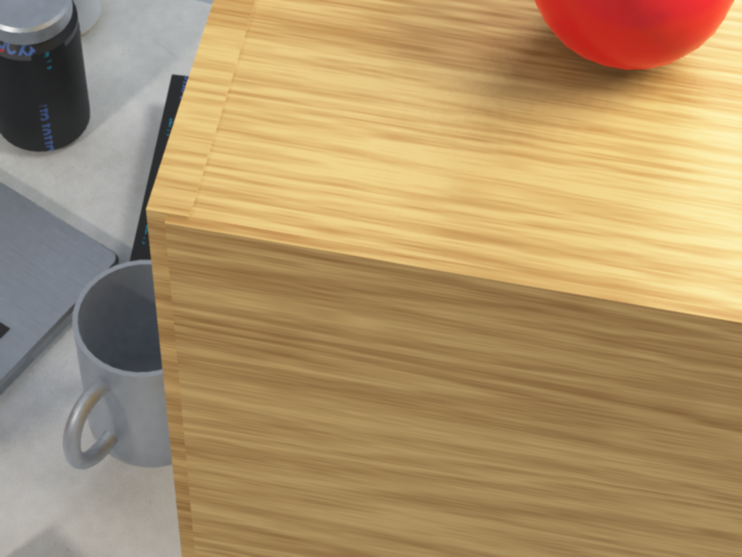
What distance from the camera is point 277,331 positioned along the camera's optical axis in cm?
66.0

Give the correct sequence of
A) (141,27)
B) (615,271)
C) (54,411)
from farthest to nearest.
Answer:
(141,27), (54,411), (615,271)

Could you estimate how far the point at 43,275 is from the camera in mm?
1253

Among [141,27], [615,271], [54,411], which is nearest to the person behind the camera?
[615,271]

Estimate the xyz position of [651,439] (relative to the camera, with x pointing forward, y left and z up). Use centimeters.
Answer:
(66.9, -9.3, -5.3)

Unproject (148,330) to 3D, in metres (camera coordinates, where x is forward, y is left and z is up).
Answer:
(1.208, 0.133, -0.031)

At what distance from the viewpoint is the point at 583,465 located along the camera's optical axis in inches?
27.20

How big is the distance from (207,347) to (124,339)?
54.1 centimetres

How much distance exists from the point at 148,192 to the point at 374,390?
608mm

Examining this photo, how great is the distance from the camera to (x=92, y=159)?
4.339 feet

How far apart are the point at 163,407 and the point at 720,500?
506 millimetres

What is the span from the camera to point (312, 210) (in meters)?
0.626

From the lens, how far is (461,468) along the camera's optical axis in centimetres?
70.8

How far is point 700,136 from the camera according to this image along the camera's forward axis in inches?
25.51

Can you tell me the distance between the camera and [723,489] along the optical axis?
686 millimetres

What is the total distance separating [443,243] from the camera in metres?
0.621

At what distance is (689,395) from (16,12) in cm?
69.9

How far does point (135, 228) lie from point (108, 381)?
0.192 metres

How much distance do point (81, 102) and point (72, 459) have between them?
0.909 feet

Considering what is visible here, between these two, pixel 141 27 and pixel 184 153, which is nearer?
pixel 184 153

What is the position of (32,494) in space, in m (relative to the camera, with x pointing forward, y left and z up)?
(1.178, 0.197, -0.126)

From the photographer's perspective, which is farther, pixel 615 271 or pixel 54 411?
pixel 54 411
